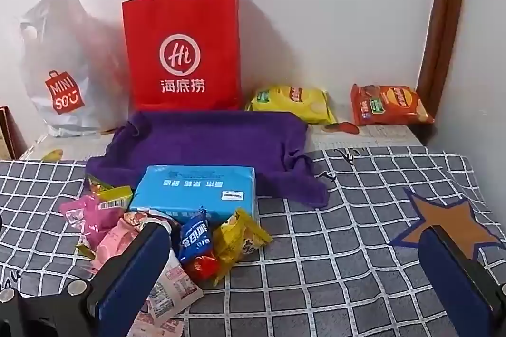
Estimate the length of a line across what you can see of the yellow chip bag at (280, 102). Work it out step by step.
True span ≈ 16.4 cm
Edges: (252, 99), (328, 107)
Span in the image = √((328 − 252)² + (107 − 99)²) = 76 px
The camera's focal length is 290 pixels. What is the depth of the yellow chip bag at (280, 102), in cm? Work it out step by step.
Depth = focal length × true span ÷ span in the image = 290 × 16.4 ÷ 76 = 62.6 cm
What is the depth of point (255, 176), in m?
0.409
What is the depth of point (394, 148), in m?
0.542
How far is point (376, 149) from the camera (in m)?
0.537
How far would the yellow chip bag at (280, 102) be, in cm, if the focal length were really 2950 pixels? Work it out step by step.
Depth = focal length × true span ÷ span in the image = 2950 × 16.4 ÷ 76 = 636.6 cm
